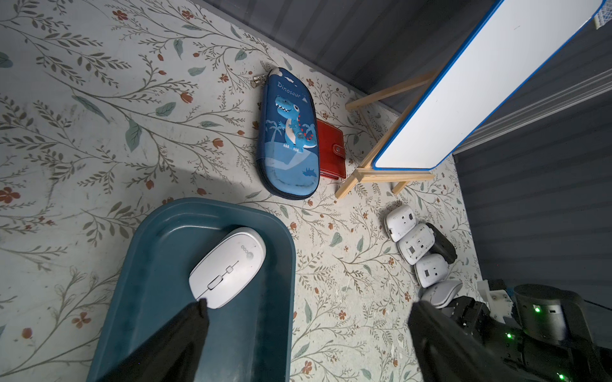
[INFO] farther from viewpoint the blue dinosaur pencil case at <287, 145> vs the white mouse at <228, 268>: blue dinosaur pencil case
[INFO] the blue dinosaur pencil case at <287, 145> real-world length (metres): 0.22
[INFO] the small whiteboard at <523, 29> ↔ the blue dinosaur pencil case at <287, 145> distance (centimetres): 32
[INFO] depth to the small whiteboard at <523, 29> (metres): 0.26
